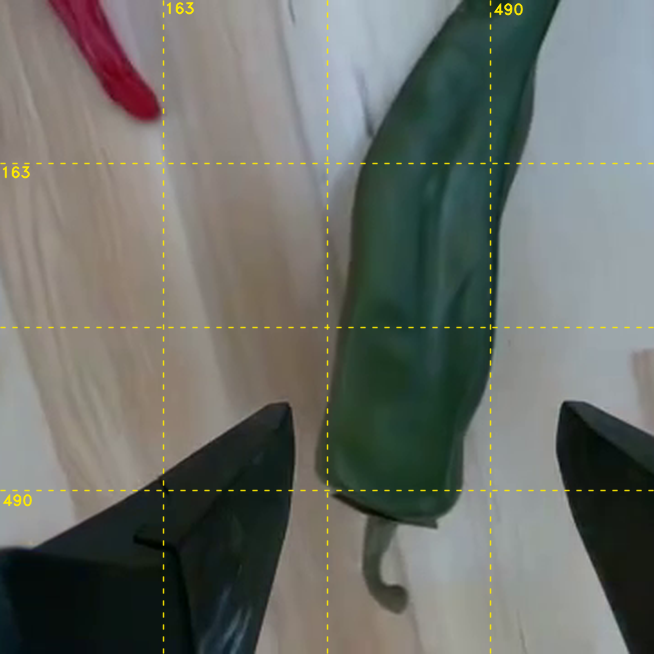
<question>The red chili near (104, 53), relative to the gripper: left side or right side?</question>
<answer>left</answer>
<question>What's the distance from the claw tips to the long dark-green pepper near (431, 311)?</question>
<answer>1.1 inches</answer>
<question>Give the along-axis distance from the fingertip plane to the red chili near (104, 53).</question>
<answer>1.9 inches</answer>
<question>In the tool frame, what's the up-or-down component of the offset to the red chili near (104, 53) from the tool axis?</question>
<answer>up 2.7 inches</answer>
